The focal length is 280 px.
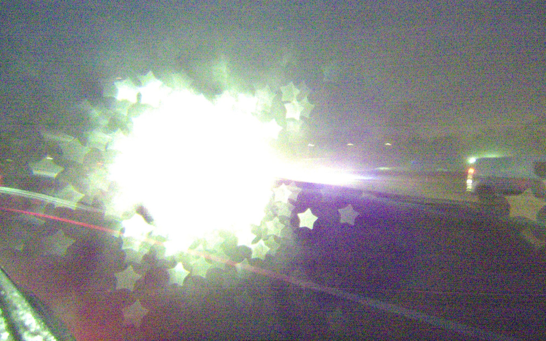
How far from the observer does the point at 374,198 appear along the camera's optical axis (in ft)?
32.0

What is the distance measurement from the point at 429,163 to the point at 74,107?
53.4 meters

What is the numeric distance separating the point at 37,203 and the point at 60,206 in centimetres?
293

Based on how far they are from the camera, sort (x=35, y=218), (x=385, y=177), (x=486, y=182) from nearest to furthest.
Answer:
(x=35, y=218) → (x=486, y=182) → (x=385, y=177)

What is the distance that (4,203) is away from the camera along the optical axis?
1280 cm

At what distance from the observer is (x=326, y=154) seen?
216 ft

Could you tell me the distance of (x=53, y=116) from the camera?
45671mm

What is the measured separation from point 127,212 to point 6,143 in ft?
185

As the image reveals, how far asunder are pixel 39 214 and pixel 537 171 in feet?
55.5

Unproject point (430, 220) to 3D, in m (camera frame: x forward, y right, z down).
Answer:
(7.28, 4.14, 1.28)

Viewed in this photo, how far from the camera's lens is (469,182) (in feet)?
38.6

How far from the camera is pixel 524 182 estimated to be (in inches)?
394

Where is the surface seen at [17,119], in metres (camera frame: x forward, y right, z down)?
(45.77, -40.53, -7.83)

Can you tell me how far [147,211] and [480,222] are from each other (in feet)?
31.6

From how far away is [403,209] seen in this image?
8.06 m

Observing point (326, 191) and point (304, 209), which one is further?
point (326, 191)

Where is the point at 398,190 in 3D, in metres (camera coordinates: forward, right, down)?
(8.75, 4.00, 0.63)

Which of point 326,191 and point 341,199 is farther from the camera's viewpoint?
point 326,191

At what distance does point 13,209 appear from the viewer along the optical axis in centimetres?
1103

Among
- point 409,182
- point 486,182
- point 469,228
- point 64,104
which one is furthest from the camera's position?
point 64,104

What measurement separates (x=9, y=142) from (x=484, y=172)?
6861 cm

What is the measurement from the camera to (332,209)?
28.4 feet
